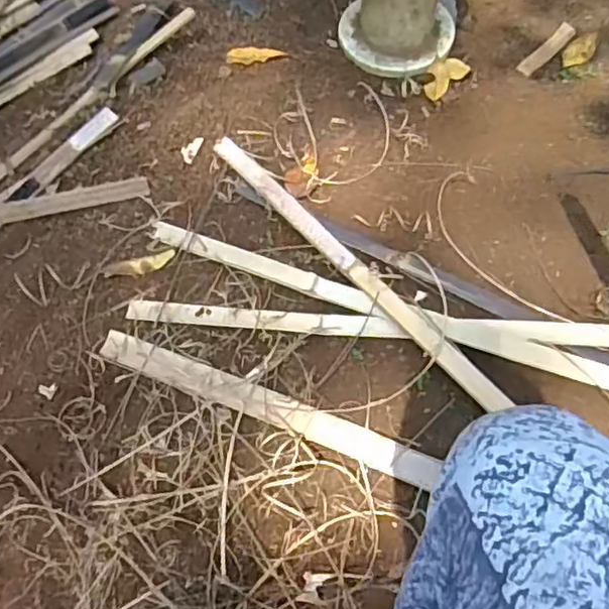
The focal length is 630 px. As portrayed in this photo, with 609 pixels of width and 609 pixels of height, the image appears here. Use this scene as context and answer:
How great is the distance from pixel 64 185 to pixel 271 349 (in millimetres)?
396

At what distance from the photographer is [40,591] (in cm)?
72.4

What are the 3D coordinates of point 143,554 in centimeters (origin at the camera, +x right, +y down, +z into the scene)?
(-18.7, 28.9, 73.2)

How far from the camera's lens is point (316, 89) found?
1059mm

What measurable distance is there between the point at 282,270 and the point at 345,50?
0.47 metres

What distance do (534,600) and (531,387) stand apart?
51.1 cm

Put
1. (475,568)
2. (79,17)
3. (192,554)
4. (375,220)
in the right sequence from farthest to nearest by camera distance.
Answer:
(79,17)
(375,220)
(192,554)
(475,568)

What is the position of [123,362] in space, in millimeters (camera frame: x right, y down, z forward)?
(-240, 77, 833)

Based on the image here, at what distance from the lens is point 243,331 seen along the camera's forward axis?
2.780ft

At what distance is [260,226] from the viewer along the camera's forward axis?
36.65 inches

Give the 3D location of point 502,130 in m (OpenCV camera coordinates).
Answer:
(0.309, -0.271, 0.990)

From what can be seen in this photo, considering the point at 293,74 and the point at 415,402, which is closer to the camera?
the point at 415,402

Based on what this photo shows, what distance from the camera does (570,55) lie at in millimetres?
1085

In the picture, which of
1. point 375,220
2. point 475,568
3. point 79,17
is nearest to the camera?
point 475,568

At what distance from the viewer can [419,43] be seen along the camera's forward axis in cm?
108.1

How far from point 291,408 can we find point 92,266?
347mm

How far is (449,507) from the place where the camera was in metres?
0.36

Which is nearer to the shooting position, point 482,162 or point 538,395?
point 538,395

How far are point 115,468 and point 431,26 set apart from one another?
0.87 meters

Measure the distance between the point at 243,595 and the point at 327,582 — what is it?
9.3cm

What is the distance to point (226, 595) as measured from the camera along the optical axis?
693 millimetres

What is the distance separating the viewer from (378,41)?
1085 millimetres

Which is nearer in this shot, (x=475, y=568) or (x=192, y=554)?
(x=475, y=568)
